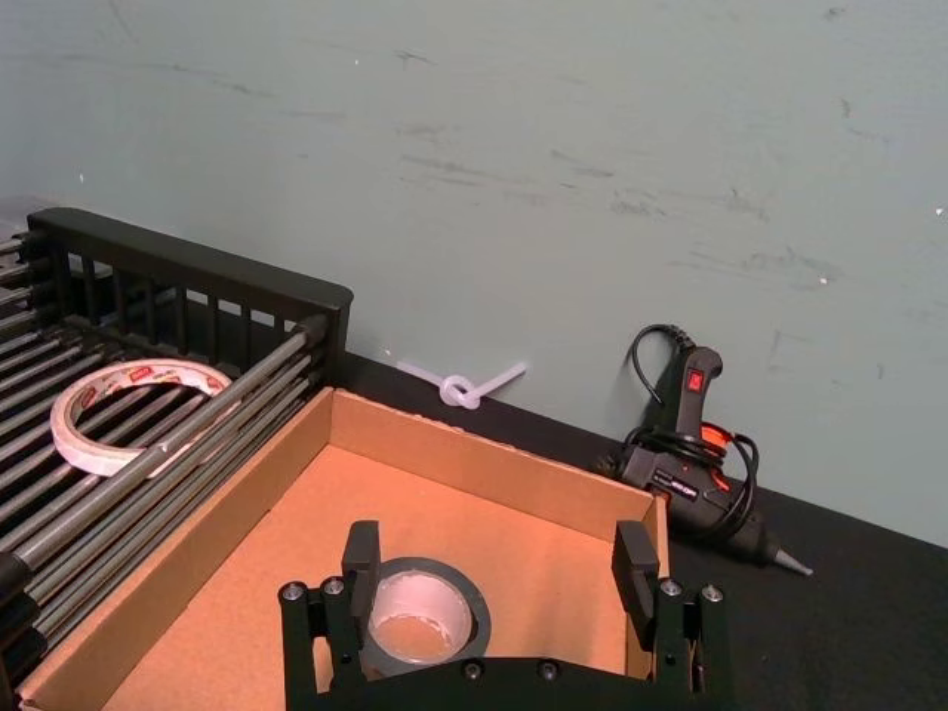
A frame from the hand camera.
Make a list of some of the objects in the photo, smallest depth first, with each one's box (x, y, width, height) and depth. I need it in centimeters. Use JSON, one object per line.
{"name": "cardboard box", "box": [21, 390, 647, 321], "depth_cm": 23.9}
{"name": "white tape roll", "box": [50, 358, 181, 117], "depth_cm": 27.9}
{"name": "metal dish rack", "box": [0, 207, 353, 504], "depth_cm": 39.6}
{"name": "white plastic knot", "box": [395, 361, 132, 49], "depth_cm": 42.2}

